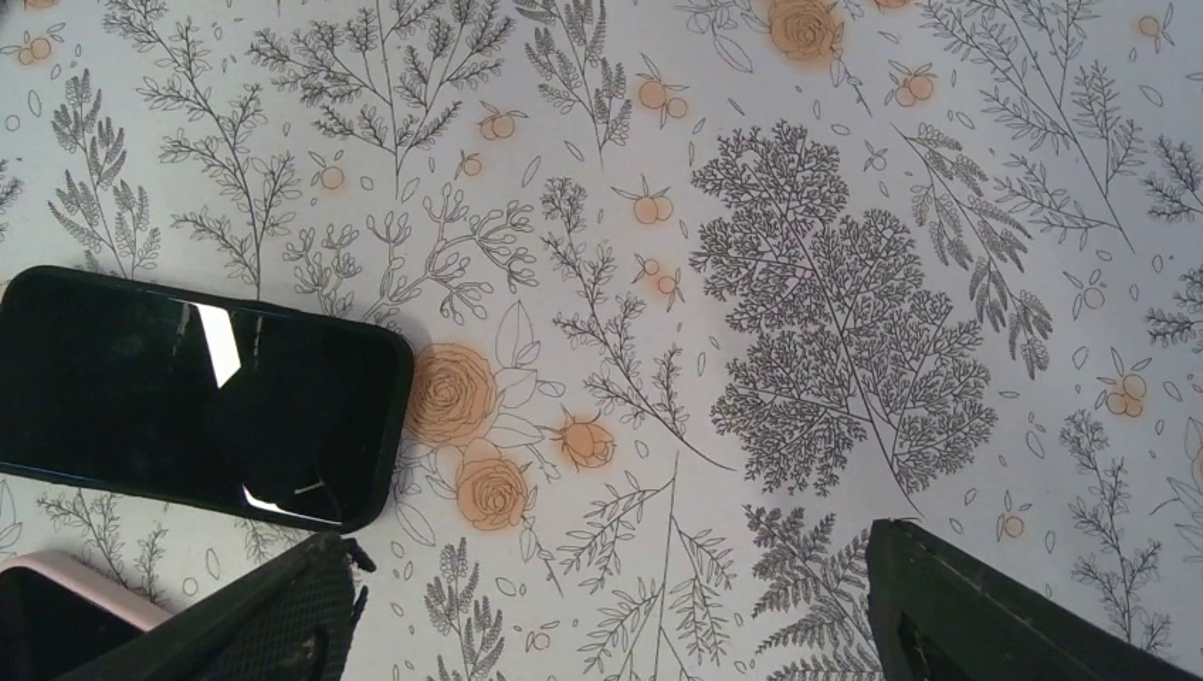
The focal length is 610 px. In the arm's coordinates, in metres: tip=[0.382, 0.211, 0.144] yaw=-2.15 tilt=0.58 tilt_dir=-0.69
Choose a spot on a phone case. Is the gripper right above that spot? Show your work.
Phone case: at (94, 280)
Where the gripper would land: (597, 485)
Offset right in the image ~ -0.185 m
Offset up in the image ~ 0.077 m
Image right, in the arm's axes = (cos(yaw), sin(yaw)) = (cos(-2.15), sin(-2.15)) = (-0.547, -0.837)
Image up, in the arm's axes = (-sin(yaw), cos(yaw)) = (0.837, -0.547)
Move = offset right * image right + offset up * image up = -0.185 * (-0.547, -0.837) + 0.077 * (0.837, -0.547) = (0.166, 0.113) m
Goal = tip + move = (0.382, 0.211) + (0.166, 0.113) = (0.548, 0.324) m
Length of the move = sqrt(0.166**2 + 0.113**2) = 0.201 m
Lined up (within 0.02 m)? 0.201 >= 0.02, so no
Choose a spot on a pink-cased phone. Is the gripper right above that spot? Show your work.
Pink-cased phone: at (51, 563)
Where the gripper would land: (597, 485)
Offset right in the image ~ -0.195 m
Offset up in the image ~ -0.025 m
Image right, in the arm's axes = (cos(yaw), sin(yaw)) = (cos(-2.15), sin(-2.15)) = (-0.547, -0.837)
Image up, in the arm's axes = (-sin(yaw), cos(yaw)) = (0.837, -0.547)
Move = offset right * image right + offset up * image up = -0.195 * (-0.547, -0.837) + (-0.025) * (0.837, -0.547) = (0.086, 0.177) m
Goal = tip + move = (0.382, 0.211) + (0.086, 0.177) = (0.468, 0.388) m
Length of the move = sqrt(0.086**2 + 0.177**2) = 0.197 m
Lined up (within 0.02 m)? 0.197 >= 0.02, so no
